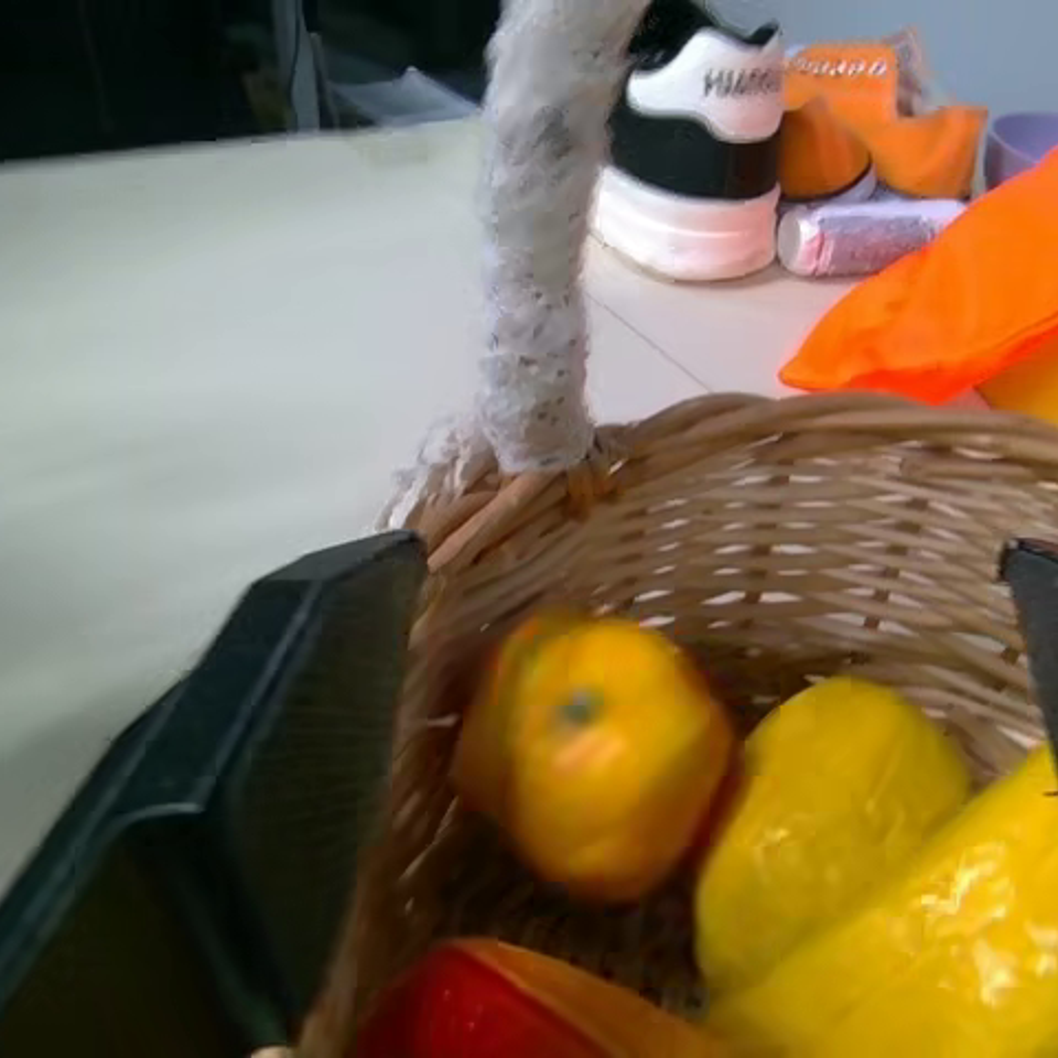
The span of the yellow-orange fruit seen at 589,757 from edge to edge is 2 inches.
